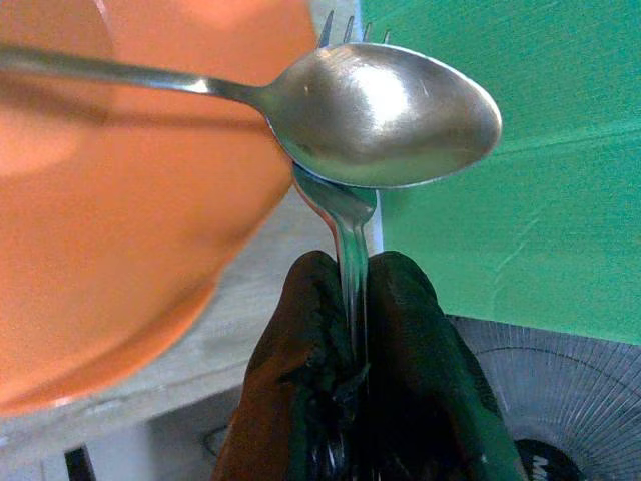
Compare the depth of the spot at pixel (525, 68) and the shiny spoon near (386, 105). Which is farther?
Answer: The spot at pixel (525, 68) is further away.
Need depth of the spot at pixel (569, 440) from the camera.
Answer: Close to 0.415 m.
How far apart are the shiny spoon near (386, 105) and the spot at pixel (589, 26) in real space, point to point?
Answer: Roughly 0.077 m.
